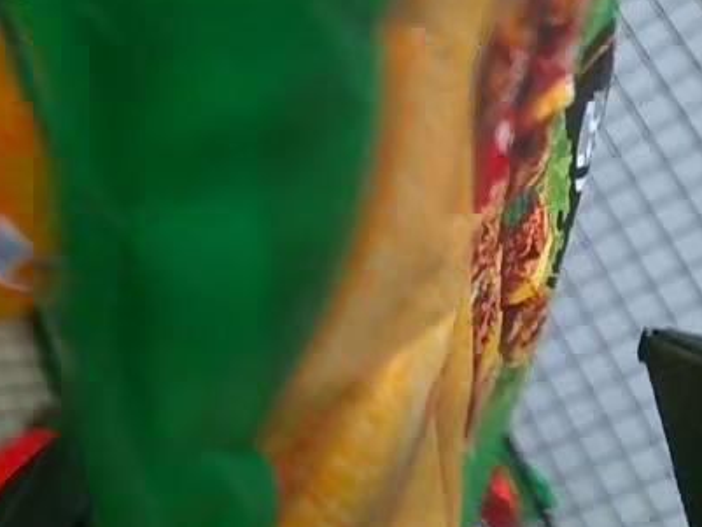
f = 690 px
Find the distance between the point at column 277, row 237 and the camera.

5.0cm

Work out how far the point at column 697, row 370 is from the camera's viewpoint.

8.3cm

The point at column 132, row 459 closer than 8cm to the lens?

yes

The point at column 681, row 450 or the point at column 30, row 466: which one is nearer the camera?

the point at column 30, row 466

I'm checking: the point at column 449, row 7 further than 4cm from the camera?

yes

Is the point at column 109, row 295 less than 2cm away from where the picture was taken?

no

